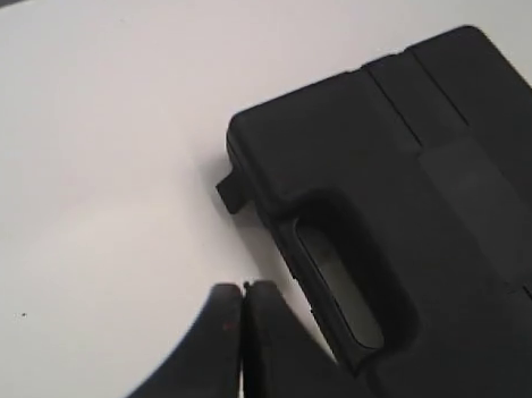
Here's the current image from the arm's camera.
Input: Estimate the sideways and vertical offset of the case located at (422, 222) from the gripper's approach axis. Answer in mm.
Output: Move the gripper 109 mm right and 61 mm down.
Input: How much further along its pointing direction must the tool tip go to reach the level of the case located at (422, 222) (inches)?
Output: About 8.3 in.
